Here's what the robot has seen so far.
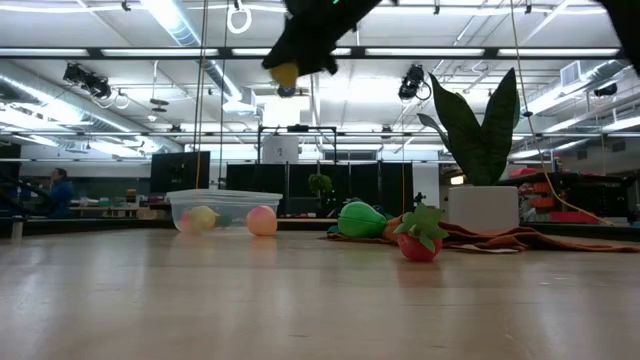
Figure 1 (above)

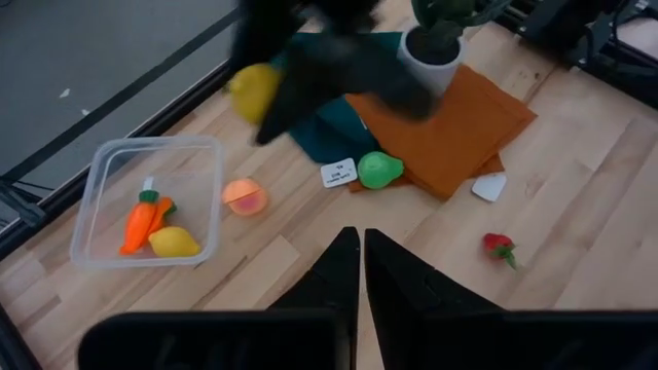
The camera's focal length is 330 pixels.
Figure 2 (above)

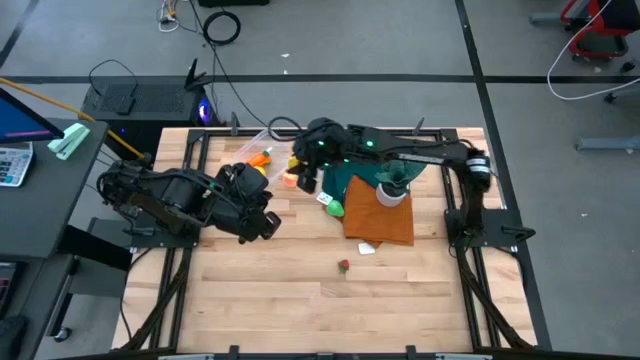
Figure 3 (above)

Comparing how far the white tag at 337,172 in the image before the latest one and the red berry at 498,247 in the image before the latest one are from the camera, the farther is the white tag.
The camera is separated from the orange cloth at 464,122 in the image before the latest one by fifty-one centimetres.
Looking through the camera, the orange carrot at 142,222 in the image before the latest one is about forty-three centimetres away.
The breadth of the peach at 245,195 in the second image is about six centimetres.
